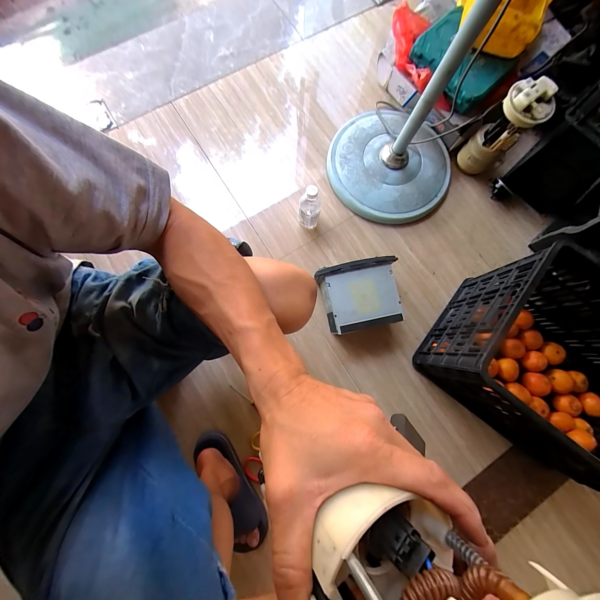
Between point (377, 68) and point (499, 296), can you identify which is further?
point (377, 68)

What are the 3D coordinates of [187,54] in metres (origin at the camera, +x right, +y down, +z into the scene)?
(-0.370, -0.811, 0.833)

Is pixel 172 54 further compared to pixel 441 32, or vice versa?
pixel 172 54

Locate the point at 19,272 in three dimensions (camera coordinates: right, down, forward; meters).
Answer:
(-0.254, -0.025, 0.228)

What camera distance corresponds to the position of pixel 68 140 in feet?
0.683

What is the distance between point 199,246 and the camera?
0.263 metres

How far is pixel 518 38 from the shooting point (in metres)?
0.571

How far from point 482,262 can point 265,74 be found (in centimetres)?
93.0

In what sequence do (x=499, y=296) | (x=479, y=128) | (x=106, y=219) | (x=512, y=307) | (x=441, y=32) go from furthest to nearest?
1. (x=479, y=128)
2. (x=441, y=32)
3. (x=499, y=296)
4. (x=512, y=307)
5. (x=106, y=219)

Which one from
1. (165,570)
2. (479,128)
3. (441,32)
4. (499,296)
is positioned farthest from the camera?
(479,128)

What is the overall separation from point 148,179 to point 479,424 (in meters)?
0.873

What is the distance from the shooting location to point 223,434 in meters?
0.670

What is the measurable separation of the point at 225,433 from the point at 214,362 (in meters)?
0.191

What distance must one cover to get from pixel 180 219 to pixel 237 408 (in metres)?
0.571

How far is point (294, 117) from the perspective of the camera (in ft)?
2.835

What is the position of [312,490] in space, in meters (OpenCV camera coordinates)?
(0.008, 0.116, 0.153)

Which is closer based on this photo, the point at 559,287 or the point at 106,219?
the point at 106,219

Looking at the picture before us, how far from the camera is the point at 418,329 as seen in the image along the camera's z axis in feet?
2.412

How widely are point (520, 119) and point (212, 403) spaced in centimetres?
105.9

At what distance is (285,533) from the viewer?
14.2 centimetres

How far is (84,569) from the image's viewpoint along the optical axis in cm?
24.8

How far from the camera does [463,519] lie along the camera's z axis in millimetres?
145

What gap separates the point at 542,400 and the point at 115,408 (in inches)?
36.68
